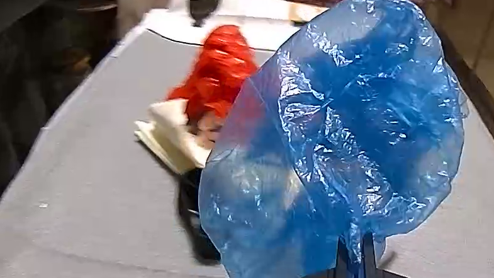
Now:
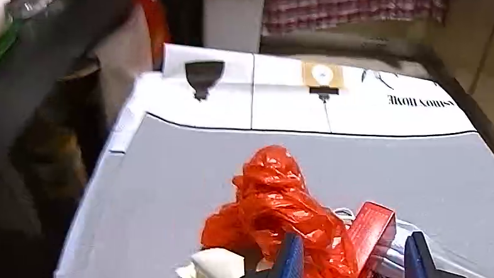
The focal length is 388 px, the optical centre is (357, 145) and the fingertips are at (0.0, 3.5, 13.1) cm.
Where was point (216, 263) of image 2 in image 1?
[168, 109]
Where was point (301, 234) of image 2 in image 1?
[234, 77]
